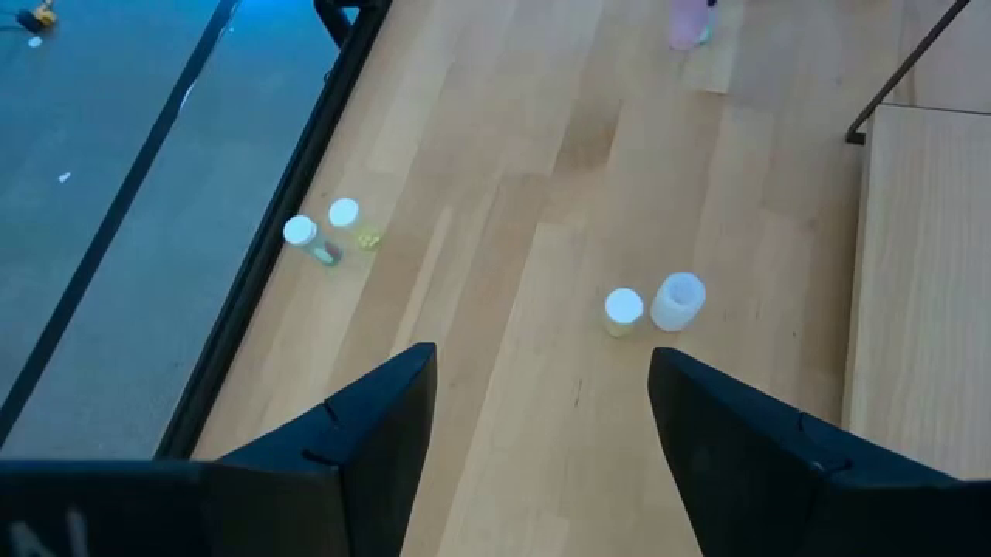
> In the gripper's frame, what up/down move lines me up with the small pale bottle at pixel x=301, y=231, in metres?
0.050 down
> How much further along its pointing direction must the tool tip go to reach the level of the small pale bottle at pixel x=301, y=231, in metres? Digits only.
0.326
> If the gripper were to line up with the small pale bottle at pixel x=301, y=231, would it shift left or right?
left
